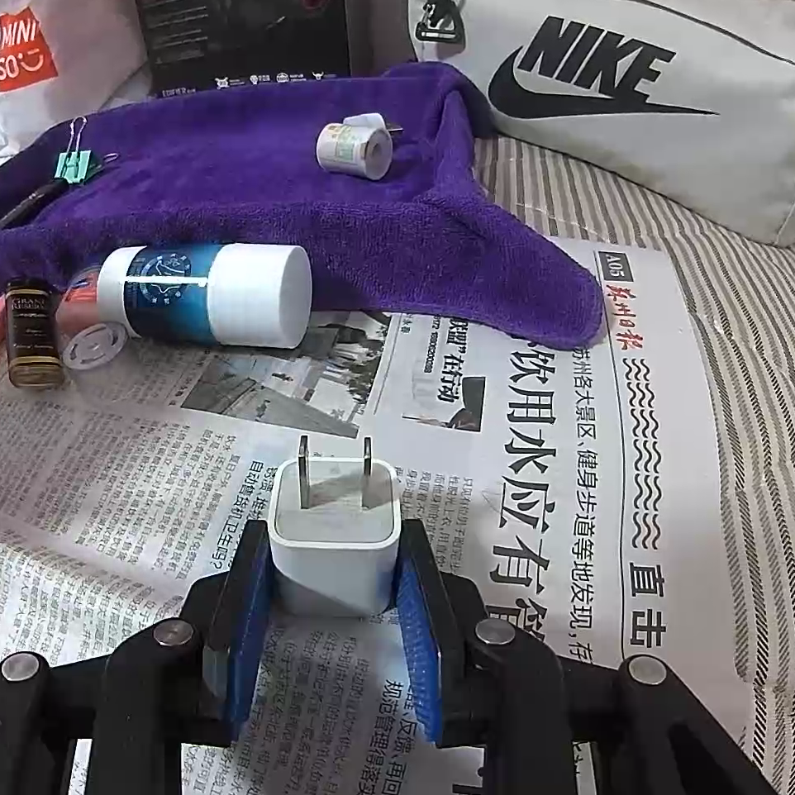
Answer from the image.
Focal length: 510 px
width (the white charger plug)	0.027m
estimated depth of the white charger plug	0.101m
measured distance the white Nike bag located at (x=654, y=60) to the white Miniso bag located at (x=26, y=35)	0.498m
larger camera distance the white Nike bag located at (x=654, y=60) or the white Miniso bag located at (x=26, y=35)	the white Miniso bag
